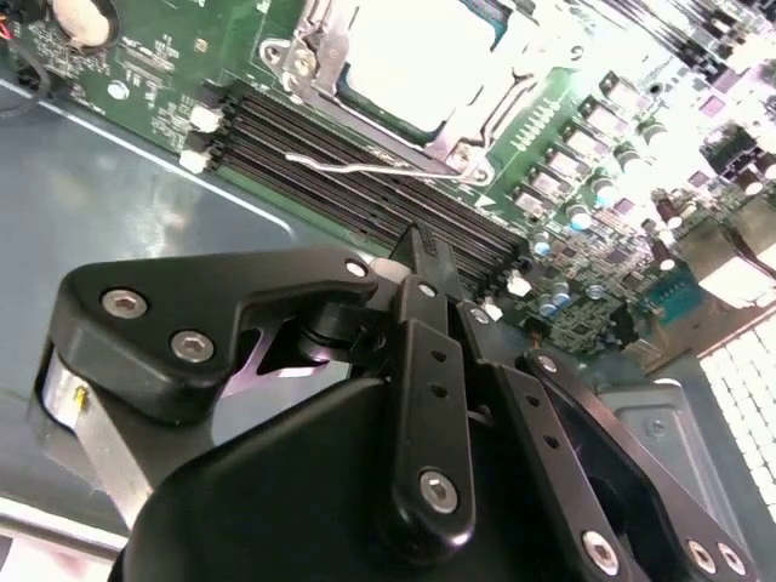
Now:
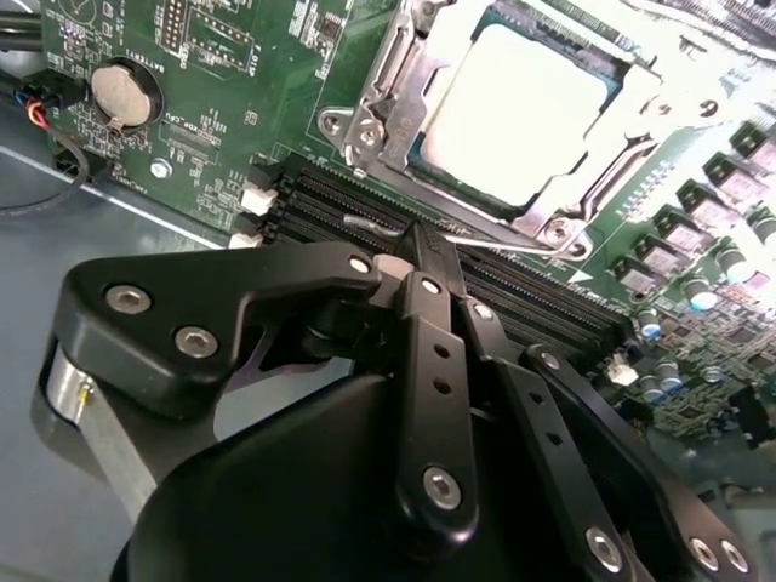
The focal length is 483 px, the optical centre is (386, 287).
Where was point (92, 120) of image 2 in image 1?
[53, 40]
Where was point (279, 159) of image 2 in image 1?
[225, 84]
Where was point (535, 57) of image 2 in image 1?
[435, 2]
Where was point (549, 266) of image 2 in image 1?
[459, 190]
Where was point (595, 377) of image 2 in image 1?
[497, 290]
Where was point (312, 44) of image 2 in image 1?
out of view
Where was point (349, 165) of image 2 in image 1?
[287, 92]
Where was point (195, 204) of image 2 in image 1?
[150, 126]
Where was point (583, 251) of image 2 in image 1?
[486, 177]
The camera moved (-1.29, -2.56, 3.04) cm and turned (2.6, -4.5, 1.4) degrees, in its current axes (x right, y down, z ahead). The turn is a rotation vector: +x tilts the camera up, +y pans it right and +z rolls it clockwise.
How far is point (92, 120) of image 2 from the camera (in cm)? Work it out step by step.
Match in image 1: (53, 40)
Lens distortion: small
Without the rotation = (53, 40) rotated by (-2.6, 4.5, -1.4) degrees = (107, 85)
Parallax in y = 85 - 120 = -35 px
Pixels from centre = 85 - 287 = -202 px
Depth = (focal length * move down - pixels from centre * move ahead) / parallax = (483 * (-2.56) - (-202) * 3.04) / (-35) = (-1236.48 - (-614.08)) / (-35) = -622.4 / (-35) = 17.8 cm
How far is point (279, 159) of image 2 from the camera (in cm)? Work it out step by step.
Match in image 1: (225, 84)
Lens distortion: small
Without the rotation = (225, 84) rotated by (-2.6, 4.5, -1.4) degrees = (264, 117)
Parallax in y = 117 - 159 = -42 px
Pixels from centre = 117 - 287 = -170 px
Depth = (focal length * move down - pixels from centre * move ahead) / parallax = (483 * (-2.56) - (-170) * 3.04) / (-42) = (-1236.48 - (-516.8)) / (-42) = -719.68 / (-42) = 17.1 cm
